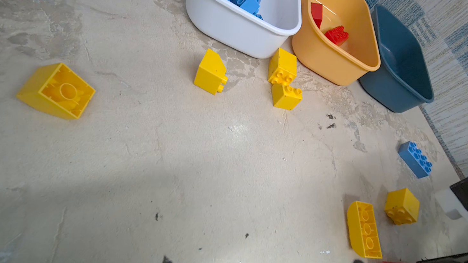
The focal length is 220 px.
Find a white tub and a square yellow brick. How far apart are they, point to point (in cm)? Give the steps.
White tub: pixel (256, 36), depth ≈ 28.6 cm
Square yellow brick: pixel (403, 203), depth ≈ 31.9 cm
Offset in the image plane ≈ 30.6 cm
Depth offset = 31.9 - 28.6 = 3.3 cm
Straight-line distance = sqrt(offset in the image plane^2 + depth offset^2) = sqrt(30.6^2 + 3.3^2) = 30.8 cm
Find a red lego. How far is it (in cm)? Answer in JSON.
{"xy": [337, 35], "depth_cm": 43.6}
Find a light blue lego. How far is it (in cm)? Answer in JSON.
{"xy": [409, 151], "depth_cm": 41.2}
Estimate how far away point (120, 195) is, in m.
0.186
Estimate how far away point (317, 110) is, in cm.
35.7
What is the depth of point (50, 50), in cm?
20.4
